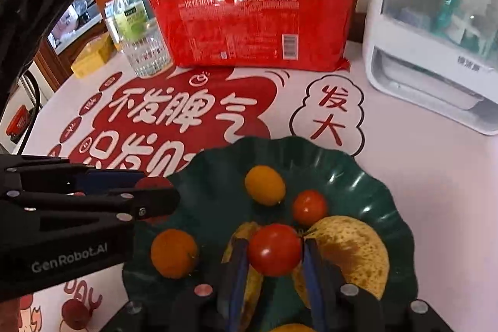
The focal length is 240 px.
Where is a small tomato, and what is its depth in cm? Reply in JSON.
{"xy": [310, 207], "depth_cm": 18.5}
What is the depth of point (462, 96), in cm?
22.8
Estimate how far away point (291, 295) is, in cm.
16.7
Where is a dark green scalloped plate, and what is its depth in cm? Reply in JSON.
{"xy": [367, 185], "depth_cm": 19.2}
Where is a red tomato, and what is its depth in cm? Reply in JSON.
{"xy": [274, 248], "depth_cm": 10.7}
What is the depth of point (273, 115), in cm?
27.5
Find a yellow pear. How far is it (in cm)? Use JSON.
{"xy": [355, 258], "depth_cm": 12.6}
